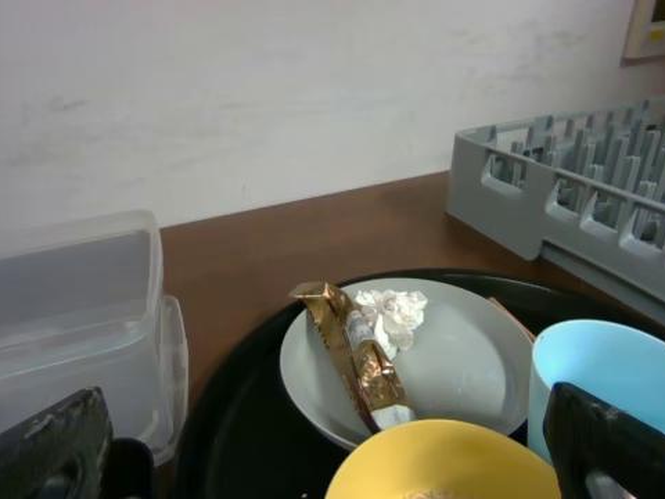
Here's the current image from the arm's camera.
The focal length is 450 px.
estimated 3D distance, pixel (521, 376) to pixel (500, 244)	225 mm
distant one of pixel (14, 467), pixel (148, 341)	pixel (148, 341)
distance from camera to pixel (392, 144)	685 mm
